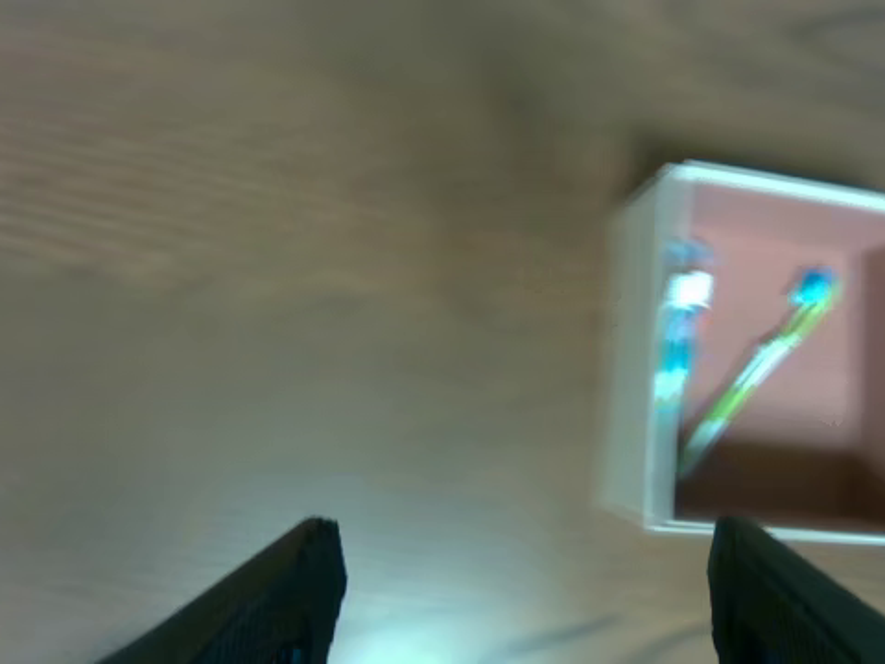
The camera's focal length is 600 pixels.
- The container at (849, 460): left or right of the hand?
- Easy: right.
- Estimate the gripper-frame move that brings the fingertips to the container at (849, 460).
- It's 237 millimetres right, 192 millimetres down and 267 millimetres forward.
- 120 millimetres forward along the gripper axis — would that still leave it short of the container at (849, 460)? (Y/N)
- Y
